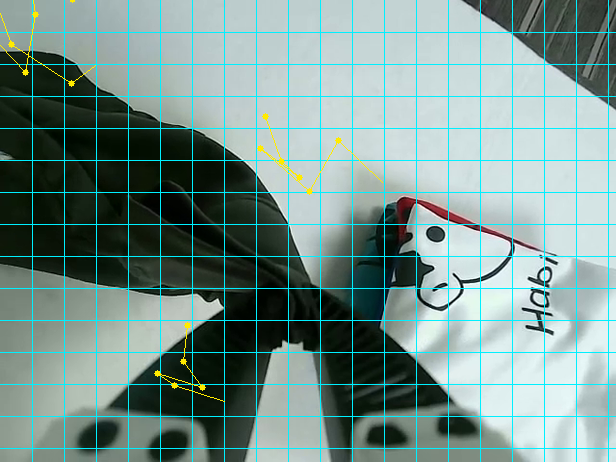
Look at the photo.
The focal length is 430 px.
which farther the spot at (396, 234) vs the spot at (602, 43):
spot at (602, 43)
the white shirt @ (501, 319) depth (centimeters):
25.3
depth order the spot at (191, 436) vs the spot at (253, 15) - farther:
spot at (253, 15)
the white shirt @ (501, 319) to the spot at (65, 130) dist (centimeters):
27.3
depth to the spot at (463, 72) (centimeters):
35.5
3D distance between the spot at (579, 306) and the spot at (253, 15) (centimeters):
29.8
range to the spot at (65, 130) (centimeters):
25.0
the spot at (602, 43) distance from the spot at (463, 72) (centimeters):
127.7
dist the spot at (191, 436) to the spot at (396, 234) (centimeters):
24.4
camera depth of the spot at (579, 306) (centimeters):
26.5
